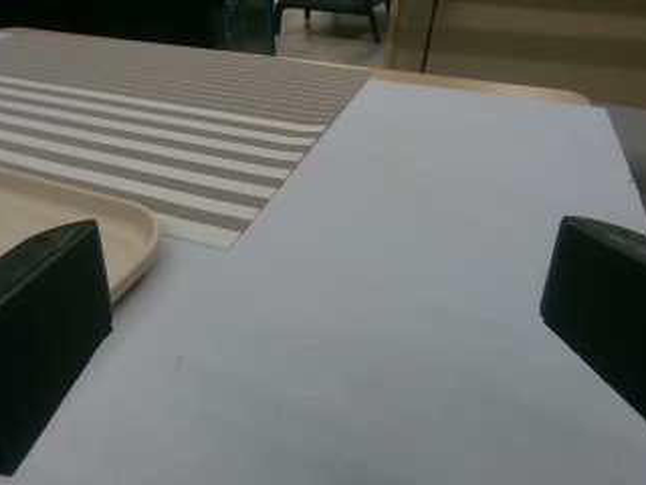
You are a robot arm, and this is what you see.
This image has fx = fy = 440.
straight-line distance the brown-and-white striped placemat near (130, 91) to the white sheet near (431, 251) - 31 cm
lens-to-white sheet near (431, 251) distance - 22 cm
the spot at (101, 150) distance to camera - 29 cm
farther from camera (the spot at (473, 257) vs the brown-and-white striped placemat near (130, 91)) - The brown-and-white striped placemat near (130, 91)
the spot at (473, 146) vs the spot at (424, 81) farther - The spot at (424, 81)
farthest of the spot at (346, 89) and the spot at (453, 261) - The spot at (346, 89)
